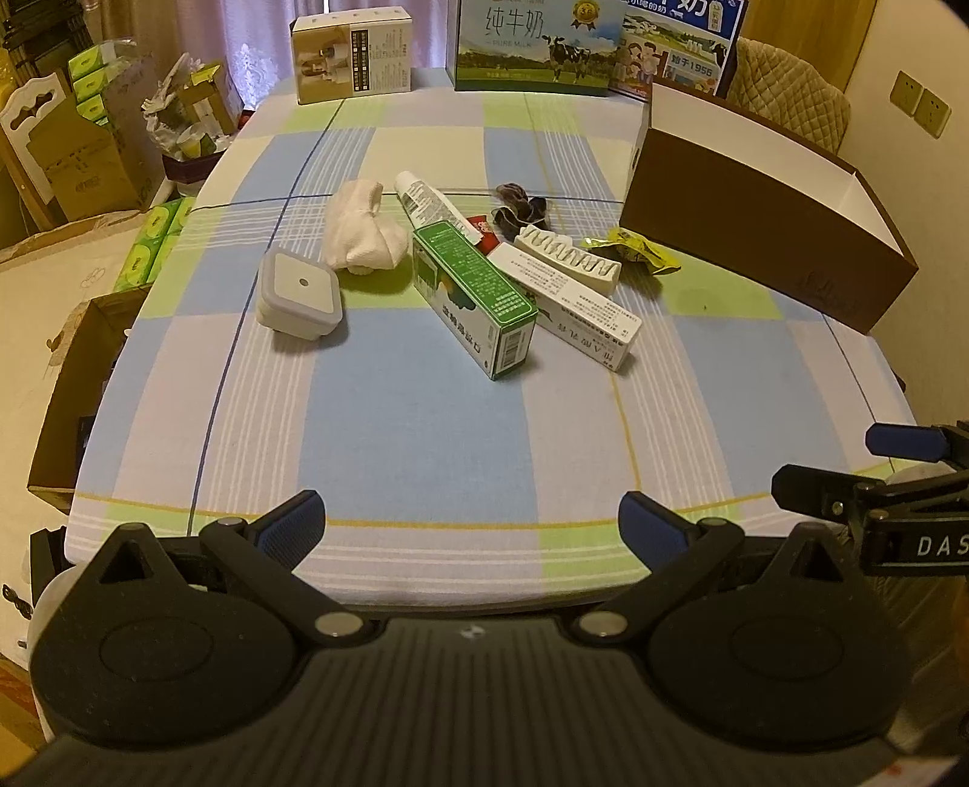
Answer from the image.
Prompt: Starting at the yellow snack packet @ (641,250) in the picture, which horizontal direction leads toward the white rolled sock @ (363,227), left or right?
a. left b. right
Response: a.

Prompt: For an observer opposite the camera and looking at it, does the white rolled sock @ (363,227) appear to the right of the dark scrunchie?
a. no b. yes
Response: b.

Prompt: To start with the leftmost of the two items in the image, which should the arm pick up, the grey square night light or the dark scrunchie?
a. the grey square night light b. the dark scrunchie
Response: a.

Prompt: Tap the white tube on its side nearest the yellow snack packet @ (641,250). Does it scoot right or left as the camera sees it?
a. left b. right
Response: a.

